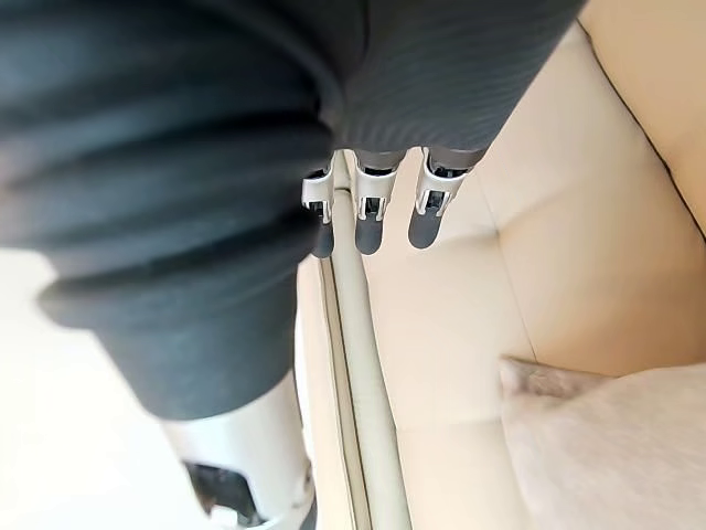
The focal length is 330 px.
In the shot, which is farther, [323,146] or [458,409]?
[458,409]

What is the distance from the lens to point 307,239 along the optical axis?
0.065 metres

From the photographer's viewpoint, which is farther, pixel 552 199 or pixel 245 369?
pixel 552 199

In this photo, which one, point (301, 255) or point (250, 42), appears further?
point (301, 255)

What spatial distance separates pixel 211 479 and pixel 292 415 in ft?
0.067

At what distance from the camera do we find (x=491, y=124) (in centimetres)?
8.5

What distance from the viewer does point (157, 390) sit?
6.3 centimetres

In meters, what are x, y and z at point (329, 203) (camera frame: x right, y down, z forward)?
(-0.007, -0.035, 0.153)

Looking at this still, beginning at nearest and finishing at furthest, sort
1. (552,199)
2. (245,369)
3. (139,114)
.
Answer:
(139,114) → (245,369) → (552,199)

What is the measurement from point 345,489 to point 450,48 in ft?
1.947

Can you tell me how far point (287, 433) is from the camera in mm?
77

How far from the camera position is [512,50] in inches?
2.52

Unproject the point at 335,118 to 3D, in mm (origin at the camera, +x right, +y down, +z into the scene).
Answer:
(-2, -32, 66)

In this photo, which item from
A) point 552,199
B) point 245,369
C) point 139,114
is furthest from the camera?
point 552,199

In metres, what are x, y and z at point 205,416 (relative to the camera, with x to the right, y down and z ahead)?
(-0.027, 0.026, 0.065)

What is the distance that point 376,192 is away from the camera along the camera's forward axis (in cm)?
15.7

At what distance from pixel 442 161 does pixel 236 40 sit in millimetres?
95

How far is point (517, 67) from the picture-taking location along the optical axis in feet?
0.225

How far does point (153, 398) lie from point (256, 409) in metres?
0.019

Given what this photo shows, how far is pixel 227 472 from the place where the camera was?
70 mm

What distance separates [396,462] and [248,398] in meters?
0.528

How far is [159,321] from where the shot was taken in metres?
0.055

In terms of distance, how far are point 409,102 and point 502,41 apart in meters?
0.019
